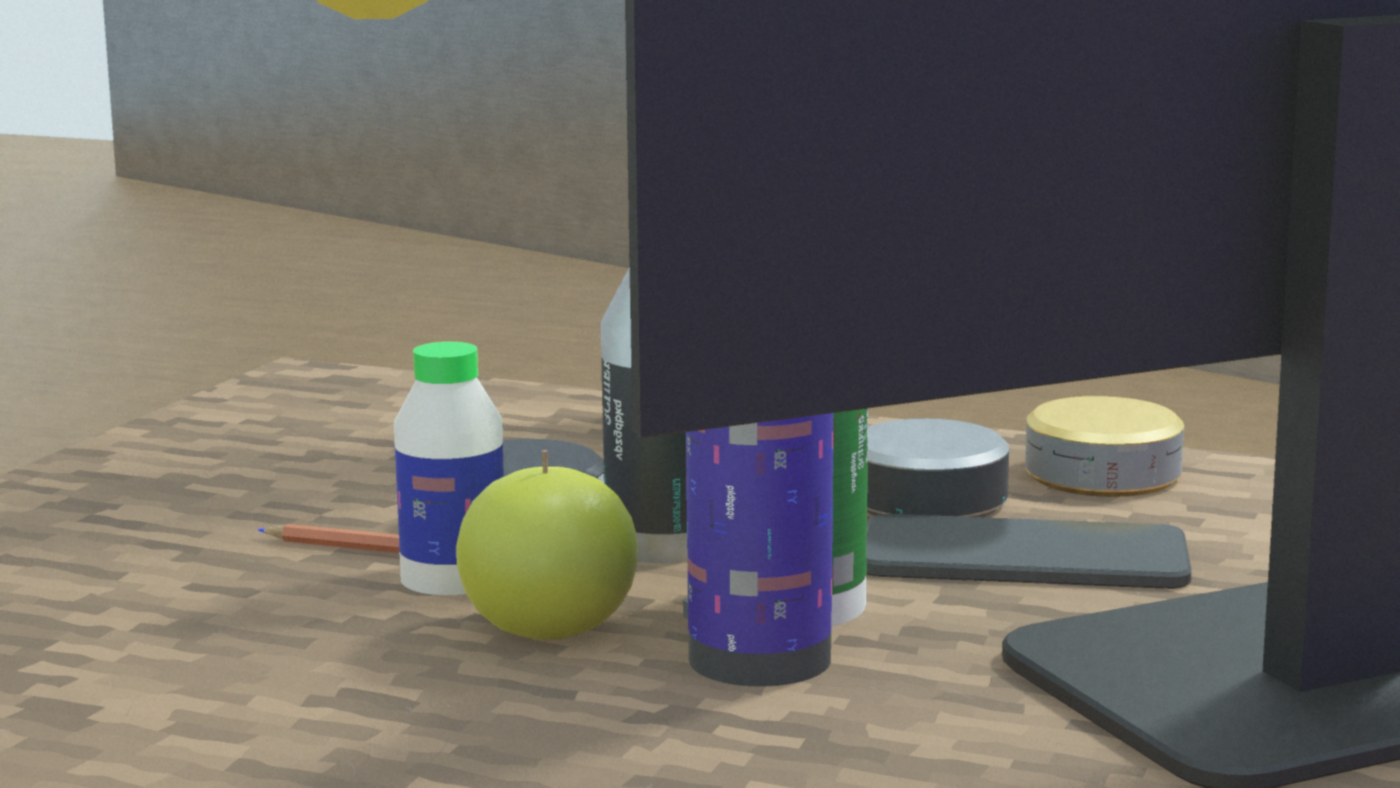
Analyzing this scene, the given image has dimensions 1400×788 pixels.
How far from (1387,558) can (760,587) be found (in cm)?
25.8

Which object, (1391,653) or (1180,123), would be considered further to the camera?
(1391,653)

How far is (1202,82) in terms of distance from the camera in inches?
34.12

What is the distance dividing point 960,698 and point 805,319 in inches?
8.35

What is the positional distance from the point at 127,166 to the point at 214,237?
3.059ft

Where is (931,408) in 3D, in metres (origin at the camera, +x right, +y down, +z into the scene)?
(0.386, 0.024, 3.775)

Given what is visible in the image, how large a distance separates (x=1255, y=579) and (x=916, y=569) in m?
0.162

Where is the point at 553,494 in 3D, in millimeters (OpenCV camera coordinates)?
(-64, 44, 990)

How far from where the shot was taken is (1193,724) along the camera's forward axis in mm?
894

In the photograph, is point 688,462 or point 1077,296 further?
point 688,462

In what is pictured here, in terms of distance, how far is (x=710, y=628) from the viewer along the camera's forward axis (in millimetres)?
964

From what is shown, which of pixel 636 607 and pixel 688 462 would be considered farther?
pixel 636 607

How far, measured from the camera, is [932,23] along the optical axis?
81.3 centimetres

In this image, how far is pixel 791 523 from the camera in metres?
0.945

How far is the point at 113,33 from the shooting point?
5992 millimetres

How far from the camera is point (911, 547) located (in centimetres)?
111.0

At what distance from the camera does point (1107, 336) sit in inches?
34.51
